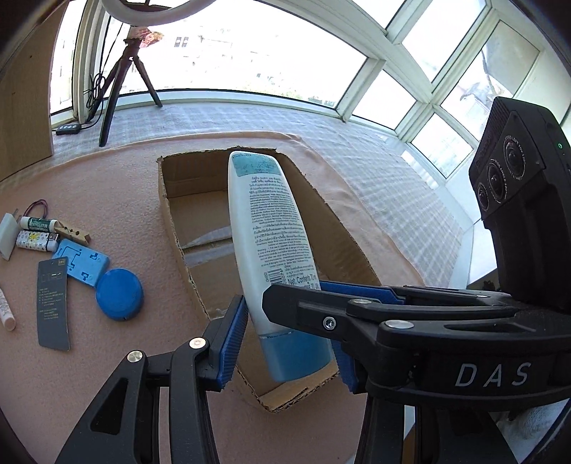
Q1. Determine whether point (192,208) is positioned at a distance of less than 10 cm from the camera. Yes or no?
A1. No

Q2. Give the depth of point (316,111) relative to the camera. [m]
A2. 0.71 m

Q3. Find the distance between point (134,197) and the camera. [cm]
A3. 23 cm

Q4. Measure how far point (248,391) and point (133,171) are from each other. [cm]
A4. 31 cm

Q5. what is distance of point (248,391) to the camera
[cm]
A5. 12 cm

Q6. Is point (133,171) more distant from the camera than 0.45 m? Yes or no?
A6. No

